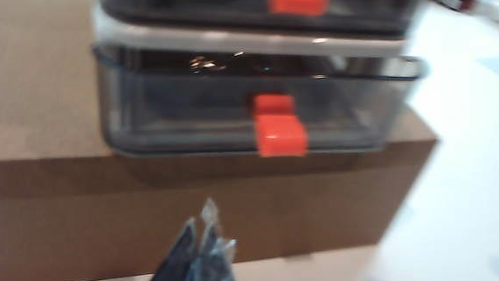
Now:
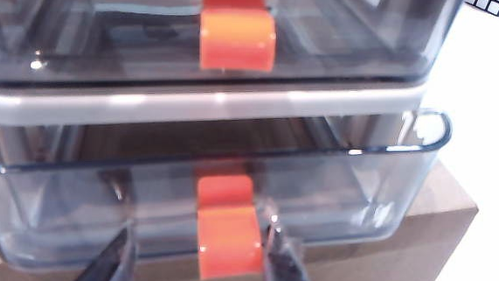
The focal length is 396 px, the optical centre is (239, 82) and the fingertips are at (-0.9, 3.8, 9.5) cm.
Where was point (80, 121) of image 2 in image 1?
[183, 48]
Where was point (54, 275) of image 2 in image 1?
[143, 167]
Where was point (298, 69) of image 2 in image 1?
[327, 22]
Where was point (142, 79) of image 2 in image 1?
[225, 21]
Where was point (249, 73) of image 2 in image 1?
[296, 21]
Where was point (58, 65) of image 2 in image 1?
[171, 6]
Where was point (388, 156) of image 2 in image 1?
[386, 81]
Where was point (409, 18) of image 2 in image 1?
out of view
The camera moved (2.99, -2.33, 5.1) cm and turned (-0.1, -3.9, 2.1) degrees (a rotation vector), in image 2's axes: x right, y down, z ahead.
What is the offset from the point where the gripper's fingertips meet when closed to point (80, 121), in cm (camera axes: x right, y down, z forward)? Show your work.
In image 1: (183, 48)
Lens distortion: small
Without the rotation = (183, 48) rotated by (0.1, 3.9, -2.1) degrees = (209, 49)
Parallax in x = 209 - 80 = 129 px
Pixels from centre = 209 - 239 = -30 px
Depth = (focal length * move right - pixels from centre * move ahead) / parallax = (396 * 2.99 - (-30) * 5.1) / 129 = (1184.04 - (-153)) / 129 = 1337.04 / 129 = 10.4 cm
Right of the camera = (x - centre x) * depth / focal length = (80 - 239) * 10.4 / 396 = -4.2 cm
Down from the camera = (y - centre y) * depth / focal length = (121 - 82) * 10.4 / 396 = 1.0 cm
From the fingertips = (right, down, depth) - fingertips = (-4.2, 1.0, 10.4) - (-0.9, 3.8, 9.5) = (-3.3, -2.8, 0.9) cm
If I closed now, would that point be between the fingertips? no
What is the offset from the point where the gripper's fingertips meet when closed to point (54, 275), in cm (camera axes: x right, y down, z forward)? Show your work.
In image 1: (143, 167)
Lens distortion: small
Without the rotation = (143, 167) rotated by (0.1, 3.9, -2.1) degrees = (174, 168)
Parallax in x = 174 - 54 = 120 px
Pixels from centre = 174 - 239 = -65 px
Depth = (focal length * move right - pixels from centre * move ahead) / parallax = (396 * 2.99 - (-65) * 5.1) / 120 = (1184.04 - (-331.5)) / 120 = 1515.54 / 120 = 12.6 cm
Right of the camera = (x - centre x) * depth / focal length = (54 - 239) * 12.6 / 396 = -5.9 cm
Down from the camera = (y - centre y) * depth / focal length = (275 - 82) * 12.6 / 396 = 6.1 cm
From the fingertips = (right, down, depth) - fingertips = (-5.9, 6.1, 12.6) - (-0.9, 3.8, 9.5) = (-5.0, 2.3, 3.1) cm
If I closed now, would that point be between the fingertips? no
